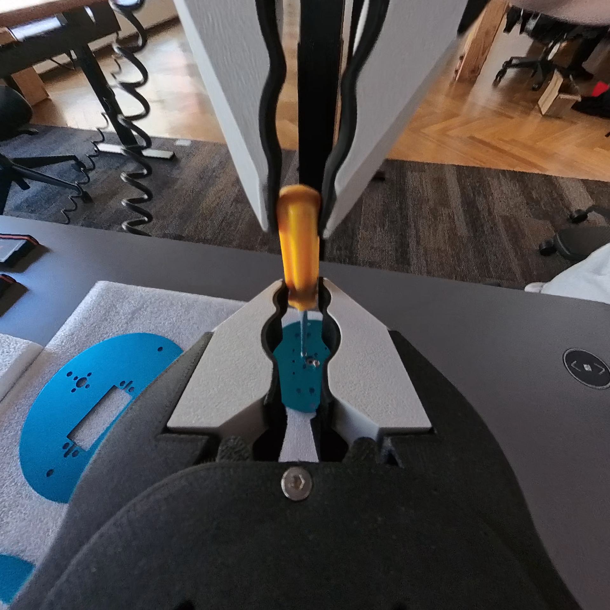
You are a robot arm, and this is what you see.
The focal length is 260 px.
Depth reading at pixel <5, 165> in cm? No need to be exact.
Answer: 128 cm.
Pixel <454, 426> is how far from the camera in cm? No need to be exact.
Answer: 6 cm.
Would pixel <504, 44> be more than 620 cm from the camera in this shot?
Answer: No.
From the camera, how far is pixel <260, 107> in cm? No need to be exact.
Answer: 7 cm.
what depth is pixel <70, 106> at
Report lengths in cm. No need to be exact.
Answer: 224 cm.
